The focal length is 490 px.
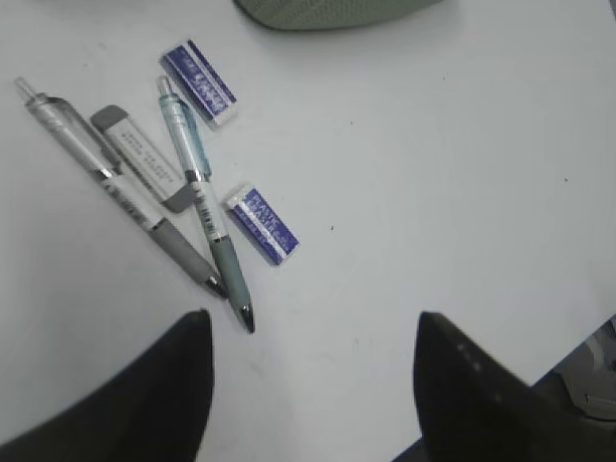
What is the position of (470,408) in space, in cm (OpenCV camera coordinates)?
(2.8, 3.0, 8.6)

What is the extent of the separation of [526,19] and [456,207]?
22.3cm

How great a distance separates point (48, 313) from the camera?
23.0 cm

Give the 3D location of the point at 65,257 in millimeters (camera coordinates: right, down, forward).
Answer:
(-116, 13, 237)

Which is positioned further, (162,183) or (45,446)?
(162,183)

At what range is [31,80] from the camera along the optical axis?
240mm

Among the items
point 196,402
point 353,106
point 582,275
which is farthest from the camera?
point 582,275

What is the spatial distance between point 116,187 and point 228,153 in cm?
6.8

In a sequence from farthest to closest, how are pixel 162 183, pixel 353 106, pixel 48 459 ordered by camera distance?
pixel 353 106 > pixel 162 183 > pixel 48 459

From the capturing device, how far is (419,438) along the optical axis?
334 mm

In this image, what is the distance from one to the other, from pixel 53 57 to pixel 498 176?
1.099ft

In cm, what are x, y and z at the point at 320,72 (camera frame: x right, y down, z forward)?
(0.8, -10.8, 33.4)

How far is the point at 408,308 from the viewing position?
1.127ft

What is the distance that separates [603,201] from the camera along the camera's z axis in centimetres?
49.2

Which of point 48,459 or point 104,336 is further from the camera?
point 104,336

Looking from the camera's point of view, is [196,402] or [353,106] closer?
[196,402]

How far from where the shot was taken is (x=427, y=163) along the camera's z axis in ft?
1.23

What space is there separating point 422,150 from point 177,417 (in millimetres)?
315

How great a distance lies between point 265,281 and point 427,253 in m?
0.13

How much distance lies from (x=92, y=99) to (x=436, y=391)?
0.746ft

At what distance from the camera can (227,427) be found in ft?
0.88

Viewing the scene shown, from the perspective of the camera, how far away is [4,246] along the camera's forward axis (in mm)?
224

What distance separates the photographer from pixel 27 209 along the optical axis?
231 mm
